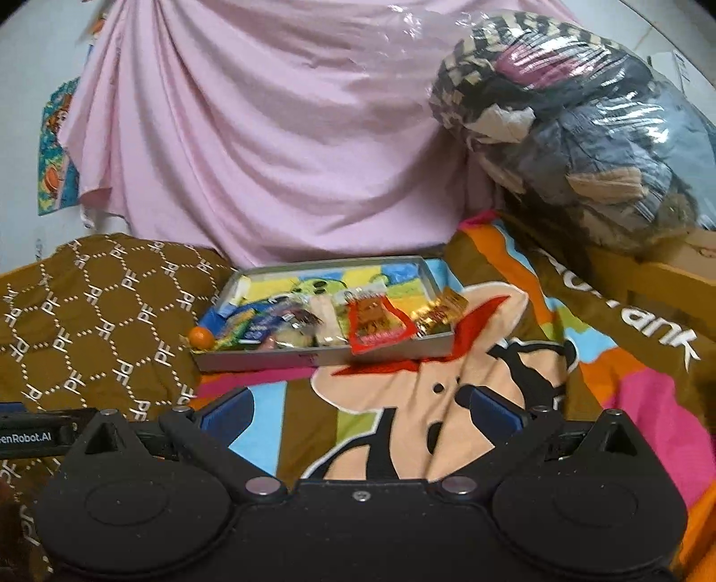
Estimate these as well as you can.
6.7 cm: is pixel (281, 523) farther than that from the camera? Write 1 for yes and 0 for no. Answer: 0
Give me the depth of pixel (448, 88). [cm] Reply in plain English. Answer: Pixel (448, 88) sits 44 cm from the camera.
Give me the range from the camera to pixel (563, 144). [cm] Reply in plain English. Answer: The range from the camera to pixel (563, 144) is 38 cm.
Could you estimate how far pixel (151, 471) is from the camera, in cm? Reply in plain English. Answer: The distance from the camera to pixel (151, 471) is 5 cm.
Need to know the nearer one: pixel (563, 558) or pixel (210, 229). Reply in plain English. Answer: Comparing pixel (563, 558) with pixel (210, 229), the nearer to the camera is pixel (563, 558).
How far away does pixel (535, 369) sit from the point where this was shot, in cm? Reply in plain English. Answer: The distance between the lens and pixel (535, 369) is 33 cm.
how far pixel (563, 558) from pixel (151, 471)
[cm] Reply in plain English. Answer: As the crow flies, pixel (563, 558) to pixel (151, 471) is 8 cm.
